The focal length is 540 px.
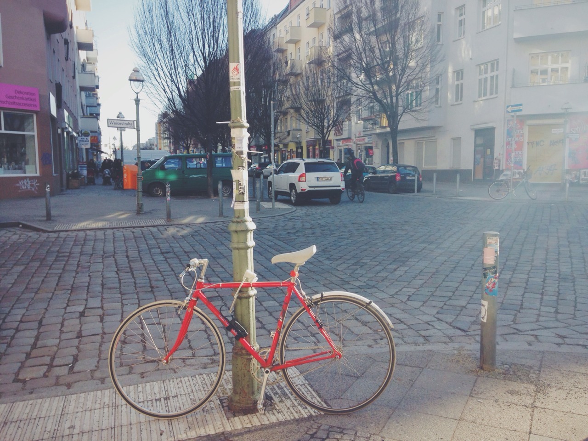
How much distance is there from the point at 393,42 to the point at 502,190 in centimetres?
1258

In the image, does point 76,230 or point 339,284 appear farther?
point 76,230

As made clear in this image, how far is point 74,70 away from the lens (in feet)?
132

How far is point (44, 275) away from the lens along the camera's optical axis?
739 centimetres

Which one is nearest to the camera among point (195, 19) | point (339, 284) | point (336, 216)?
point (339, 284)

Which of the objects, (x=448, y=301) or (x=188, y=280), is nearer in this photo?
(x=448, y=301)

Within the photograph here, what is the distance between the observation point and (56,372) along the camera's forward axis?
4.05 m

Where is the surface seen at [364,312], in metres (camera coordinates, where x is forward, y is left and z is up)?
(3.30, -0.44, -0.56)

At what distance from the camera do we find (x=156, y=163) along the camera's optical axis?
22.5 meters

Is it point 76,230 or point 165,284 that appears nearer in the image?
point 165,284

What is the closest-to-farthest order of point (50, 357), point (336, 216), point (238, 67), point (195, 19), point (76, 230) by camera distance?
point (238, 67)
point (50, 357)
point (76, 230)
point (336, 216)
point (195, 19)

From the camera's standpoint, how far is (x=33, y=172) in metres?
21.0

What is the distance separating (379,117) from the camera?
132 ft

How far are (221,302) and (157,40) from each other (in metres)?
17.4

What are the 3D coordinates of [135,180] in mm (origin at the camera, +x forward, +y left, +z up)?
(16453, 4854, 1233)

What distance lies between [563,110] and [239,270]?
2569 centimetres

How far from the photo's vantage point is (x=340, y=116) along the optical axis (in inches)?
1641

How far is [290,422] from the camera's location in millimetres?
3174

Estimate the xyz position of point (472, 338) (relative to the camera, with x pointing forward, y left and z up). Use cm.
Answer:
(472, -157, -104)

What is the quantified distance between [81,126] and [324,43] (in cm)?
2445

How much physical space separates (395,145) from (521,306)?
2540 centimetres

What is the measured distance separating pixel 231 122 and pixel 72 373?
2.30 metres

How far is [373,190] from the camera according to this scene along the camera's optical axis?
26109 mm
